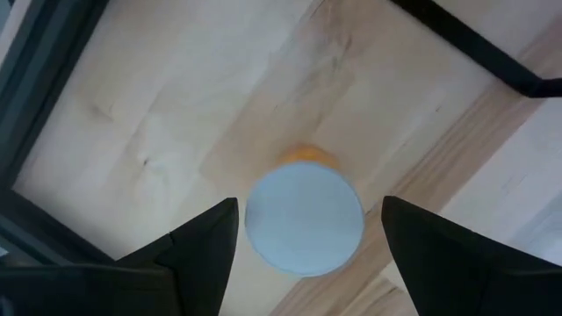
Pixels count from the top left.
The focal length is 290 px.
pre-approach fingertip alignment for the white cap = 0.2 cm to the left and 0.3 cm down.
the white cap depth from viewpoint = 11.0 cm.
